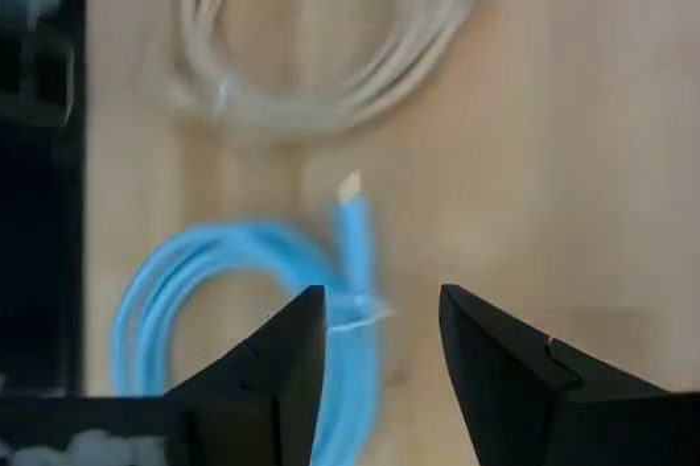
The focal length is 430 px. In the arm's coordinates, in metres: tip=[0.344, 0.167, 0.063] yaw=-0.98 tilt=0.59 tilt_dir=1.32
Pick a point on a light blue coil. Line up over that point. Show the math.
Light blue coil: pixel (258, 246)
Spot straight below the gripper: (450, 290)
Error right in the picture ≈ -0.086 m
Error up in the picture ≈ 0.019 m
Picture right, in the arm's axes = (cos(yaw), sin(yaw)) = (cos(-0.98), sin(-0.98)) = (0.557, -0.830)
Picture up, in the arm's axes = (-sin(yaw), cos(yaw)) = (0.830, 0.557)
Move = error right × picture right + error up × picture up = -0.086 × (0.557, -0.830) + 0.019 × (0.830, 0.557) = (-0.032, 0.082) m
New position = tip + move = (0.344, 0.167) + (-0.032, 0.082) = (0.312, 0.249) m
Distance to move = √((-0.032)² + 0.082²) = 0.088 m
Lined up before moving (within 0.02 m)? 0.088 ≥ 0.02, so no
